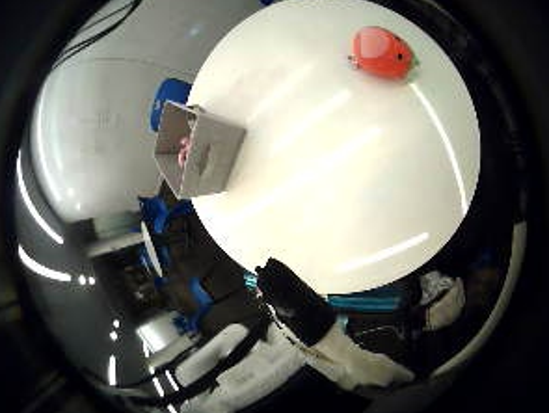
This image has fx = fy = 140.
> Calculate the distance from pixel (373, 266) to pixel (164, 119). In cm, please. Leave out the unit.
79.7
> What's the camera's distance to pixel (174, 226)? In cm, please. Leave out the unit.
251.6
> Please tell me whether pixel (352, 231) or pixel (164, 119) is farther from the camera.
pixel (164, 119)
> What's the distance between pixel (198, 261) and pixel (174, 226)? In cm, please. Leave out the unit.
90.1
> Find the distance between pixel (352, 231) and pixel (188, 222). In cm, please. Leave out the unit.
271.6
